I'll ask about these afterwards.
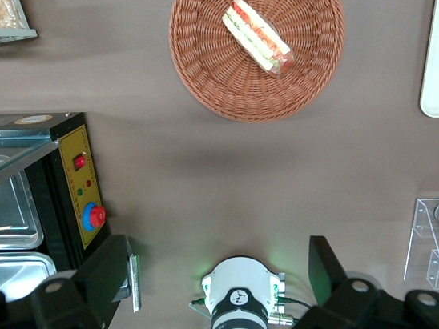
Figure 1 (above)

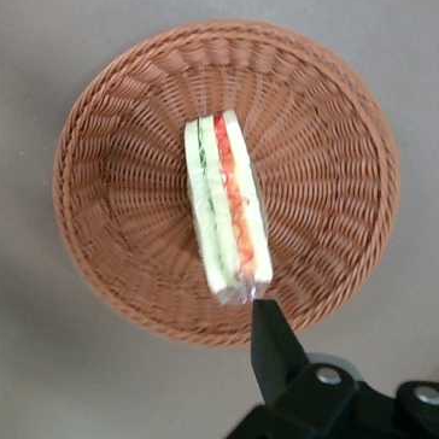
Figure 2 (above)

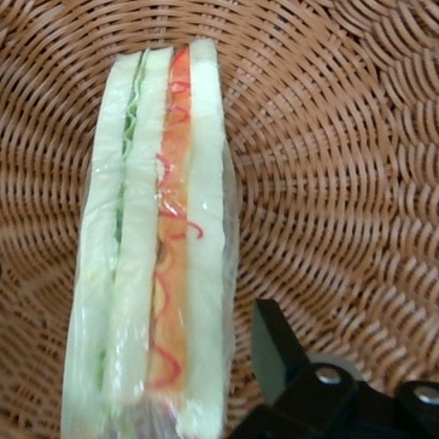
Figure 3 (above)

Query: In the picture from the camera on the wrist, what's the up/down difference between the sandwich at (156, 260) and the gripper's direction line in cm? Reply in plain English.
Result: 2 centimeters up.
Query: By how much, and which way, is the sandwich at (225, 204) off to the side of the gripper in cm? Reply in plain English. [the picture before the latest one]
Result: Looks like 7 centimeters right.
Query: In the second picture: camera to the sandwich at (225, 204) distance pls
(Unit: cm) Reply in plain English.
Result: Its depth is about 36 centimeters.
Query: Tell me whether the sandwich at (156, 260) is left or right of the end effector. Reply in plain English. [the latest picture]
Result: My answer: right.
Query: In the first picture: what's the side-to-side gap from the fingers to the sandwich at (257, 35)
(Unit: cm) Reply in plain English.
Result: Best guess: 4 centimeters right.
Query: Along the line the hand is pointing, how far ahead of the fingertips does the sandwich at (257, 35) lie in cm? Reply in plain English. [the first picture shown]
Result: 34 centimeters forward.
